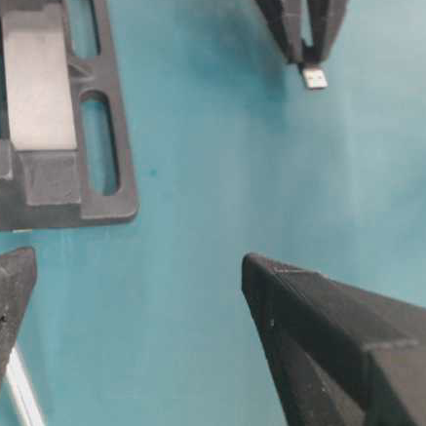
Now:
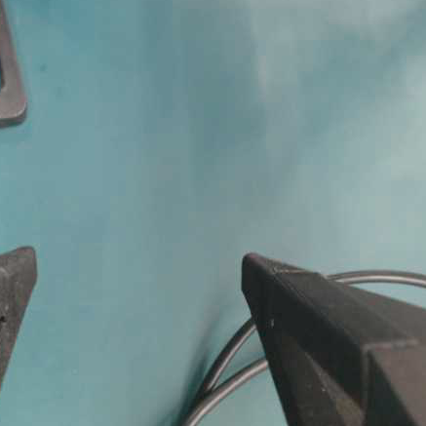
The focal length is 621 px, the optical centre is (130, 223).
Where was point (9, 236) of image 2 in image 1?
[113, 325]
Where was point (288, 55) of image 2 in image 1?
[379, 175]
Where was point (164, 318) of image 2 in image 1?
[248, 417]
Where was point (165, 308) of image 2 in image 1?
[249, 408]
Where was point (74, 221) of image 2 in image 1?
[172, 317]
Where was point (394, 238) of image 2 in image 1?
out of view
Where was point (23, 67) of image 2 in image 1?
[137, 171]
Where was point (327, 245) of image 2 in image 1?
hidden
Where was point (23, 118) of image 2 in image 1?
[134, 217]
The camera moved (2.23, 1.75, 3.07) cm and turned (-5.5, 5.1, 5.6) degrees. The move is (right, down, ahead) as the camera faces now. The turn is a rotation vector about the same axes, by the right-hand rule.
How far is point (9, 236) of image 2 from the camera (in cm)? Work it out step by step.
Match in image 1: (113, 325)
Lens distortion: small
Without the rotation = (113, 325) rotated by (5.5, -5.1, -5.6) degrees = (65, 269)
Disparity in x = 65 - 9 = 56 px
Pixels from centre = 65 - 130 = -65 px
Depth = (focal length · move right - pixels from centre · move ahead) / disparity = (621 · 2.23 - (-65) · 3.07) / 56 = (1384.83 - (-199.55)) / 56 = 1584.38 / 56 = 28.3 cm
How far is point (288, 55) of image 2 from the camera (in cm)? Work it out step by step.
Match in image 1: (379, 175)
Lens distortion: small
Without the rotation = (379, 175) rotated by (5.5, -5.1, -5.6) degrees = (311, 96)
Disparity in y = 96 - 55 = 41 px
Pixels from centre = 96 - 223 = -127 px
Depth = (focal length · move down - pixels from centre · move ahead) / disparity = (621 · 1.75 - (-127) · 3.07) / 41 = (1086.75 - (-389.89)) / 41 = 1476.64 / 41 = 36.0 cm
